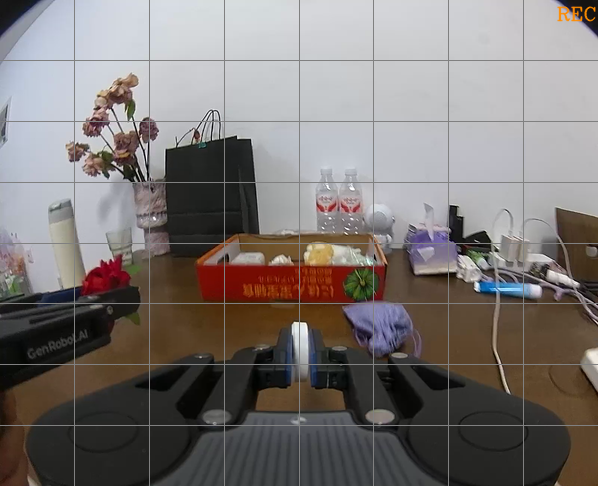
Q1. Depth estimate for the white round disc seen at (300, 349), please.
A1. 12 centimeters

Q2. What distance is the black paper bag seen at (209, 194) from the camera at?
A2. 71 centimeters

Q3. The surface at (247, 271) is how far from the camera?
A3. 46 centimeters

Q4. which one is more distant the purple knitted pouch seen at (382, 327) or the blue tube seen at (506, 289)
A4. The blue tube

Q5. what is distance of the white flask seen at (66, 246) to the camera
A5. 41 centimeters

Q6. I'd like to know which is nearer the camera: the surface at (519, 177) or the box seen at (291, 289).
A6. The box seen at (291, 289)

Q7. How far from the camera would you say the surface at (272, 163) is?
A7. 76 centimeters

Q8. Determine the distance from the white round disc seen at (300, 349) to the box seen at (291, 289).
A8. 34 centimeters

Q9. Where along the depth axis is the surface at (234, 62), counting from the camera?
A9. 66 centimeters

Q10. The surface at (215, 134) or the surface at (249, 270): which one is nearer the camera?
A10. The surface at (249, 270)

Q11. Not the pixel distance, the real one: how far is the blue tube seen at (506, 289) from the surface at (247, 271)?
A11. 49 centimeters

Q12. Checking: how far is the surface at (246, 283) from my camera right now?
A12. 47 centimeters

